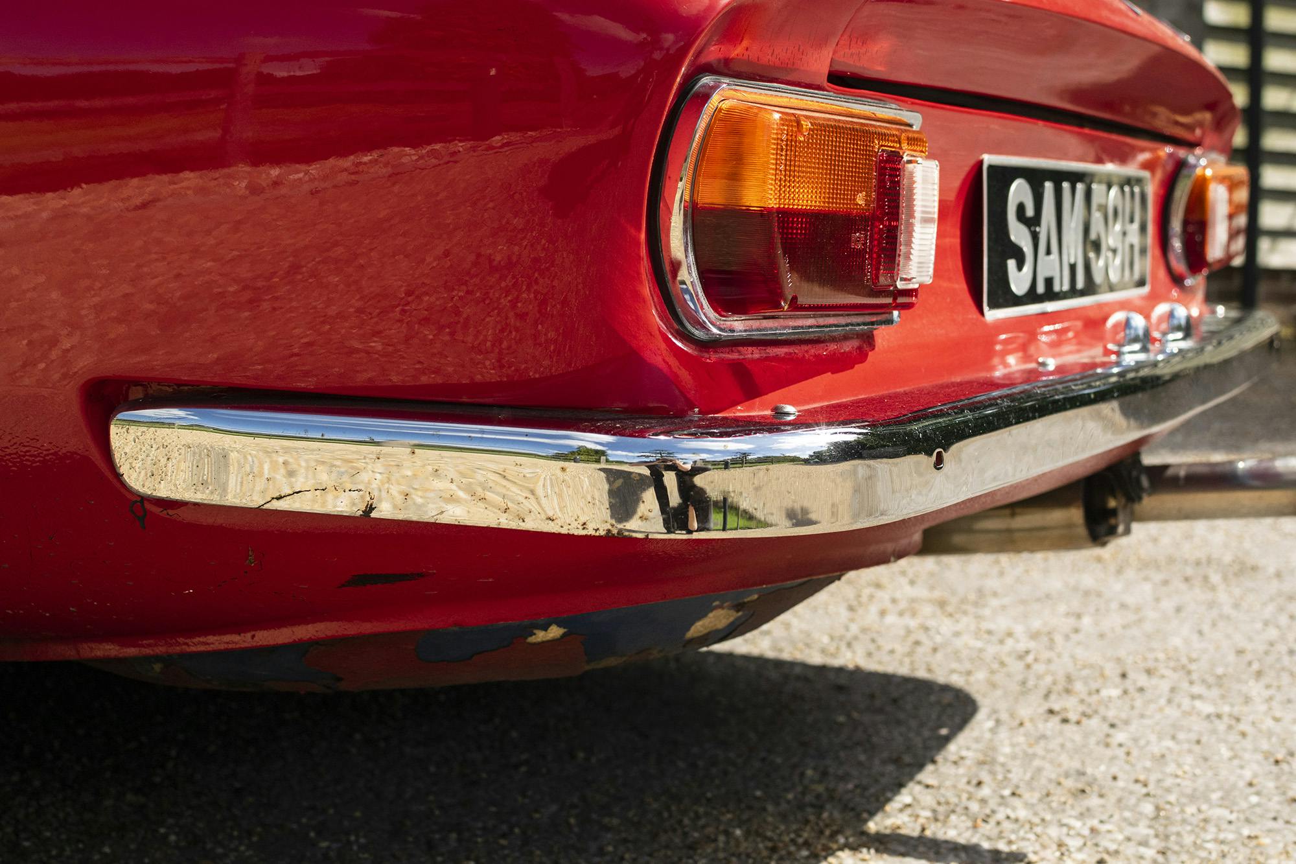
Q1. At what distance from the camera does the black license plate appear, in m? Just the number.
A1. 1.84

